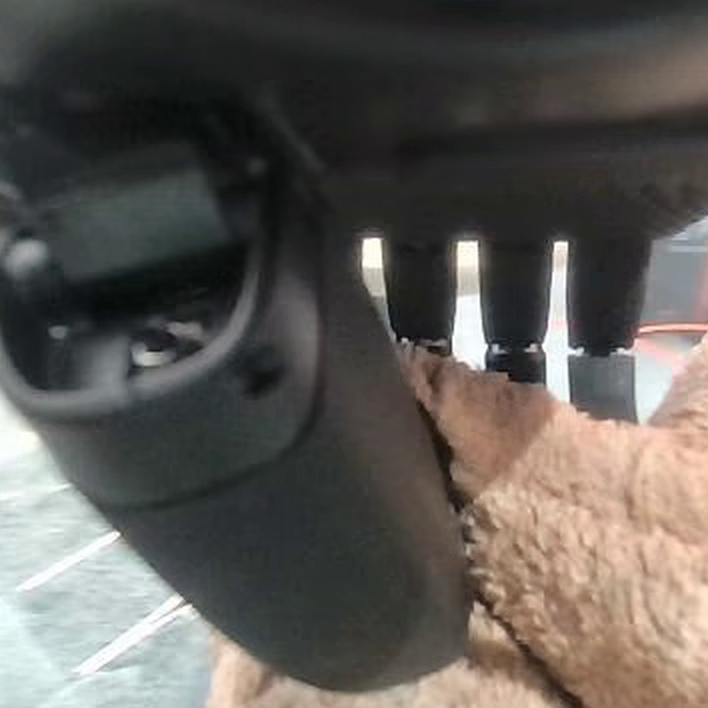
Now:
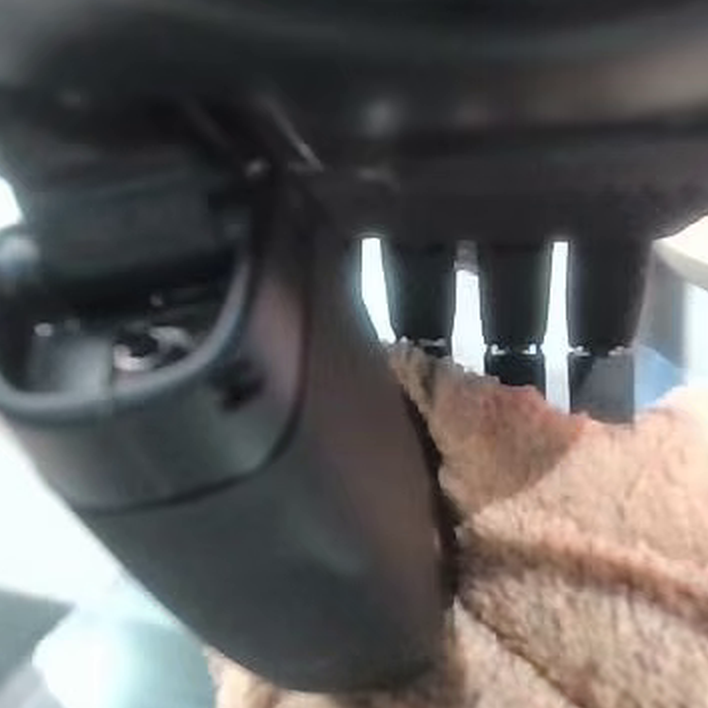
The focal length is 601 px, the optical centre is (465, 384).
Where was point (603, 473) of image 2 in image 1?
moved
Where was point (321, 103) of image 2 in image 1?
on the gripper
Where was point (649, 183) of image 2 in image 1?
on the gripper
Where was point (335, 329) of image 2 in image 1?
on the gripper
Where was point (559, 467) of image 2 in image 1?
moved
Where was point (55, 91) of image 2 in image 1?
on the gripper
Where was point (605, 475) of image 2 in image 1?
moved
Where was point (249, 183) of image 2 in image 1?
on the gripper
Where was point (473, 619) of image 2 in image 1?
moved
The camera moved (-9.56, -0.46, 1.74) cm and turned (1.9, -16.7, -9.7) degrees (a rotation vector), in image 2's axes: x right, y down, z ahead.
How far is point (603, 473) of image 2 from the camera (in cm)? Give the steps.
In image 1: it moved, so can't triangulate
Depth ~ 7.8 cm
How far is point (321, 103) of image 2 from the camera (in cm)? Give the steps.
In image 1: it moves with the camera, so can't triangulate
Depth ~ 5.3 cm
